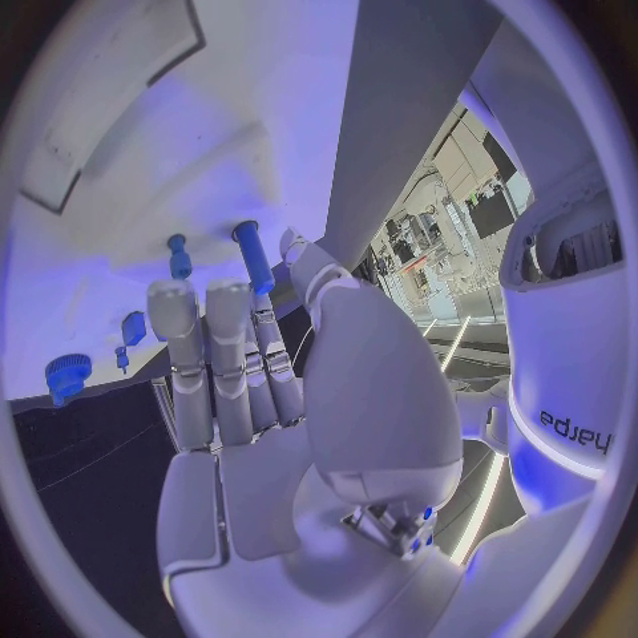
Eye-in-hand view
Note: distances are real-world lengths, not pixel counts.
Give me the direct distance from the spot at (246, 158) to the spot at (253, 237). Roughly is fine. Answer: approx. 5 cm
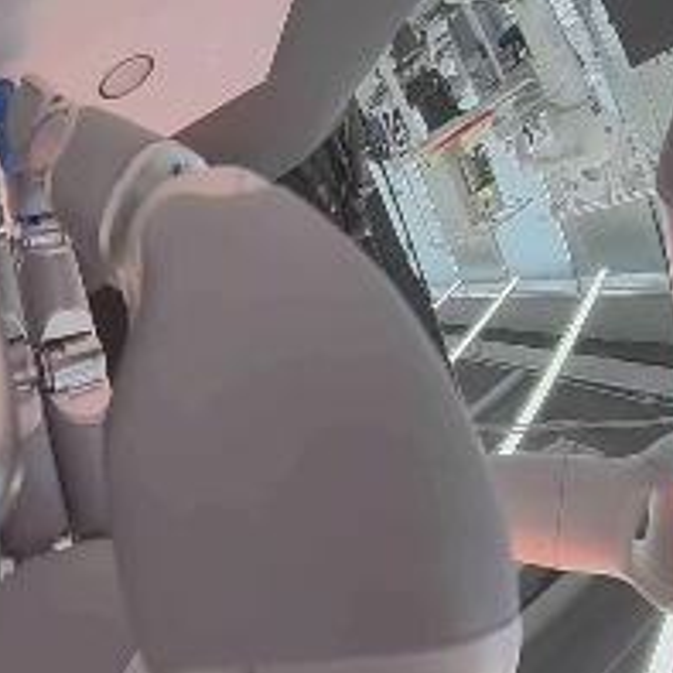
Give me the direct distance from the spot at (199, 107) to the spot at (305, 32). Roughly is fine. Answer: approx. 7 cm
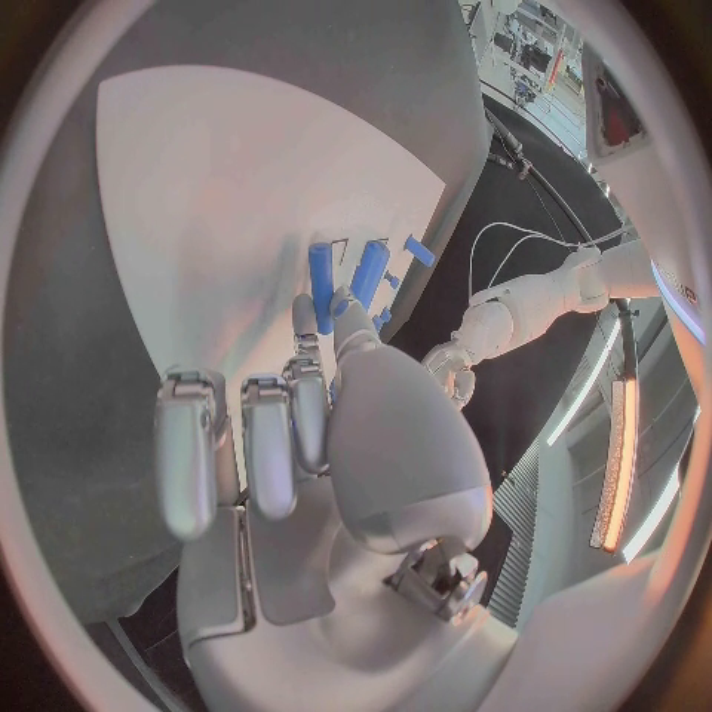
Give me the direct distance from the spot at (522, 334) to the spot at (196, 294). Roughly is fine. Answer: approx. 49 cm
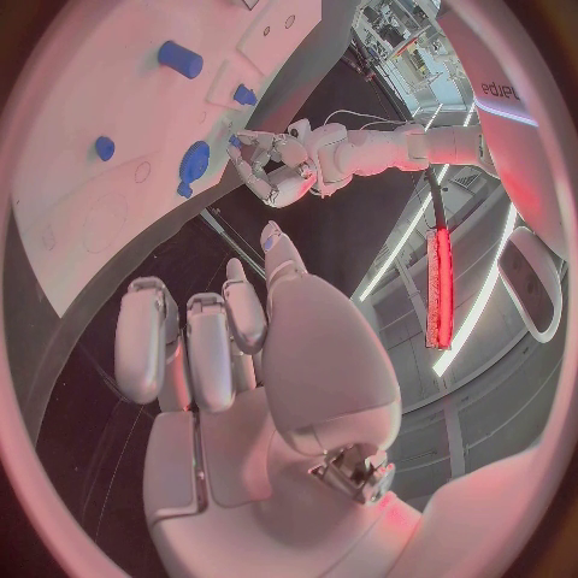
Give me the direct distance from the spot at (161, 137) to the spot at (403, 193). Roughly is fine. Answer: approx. 133 cm
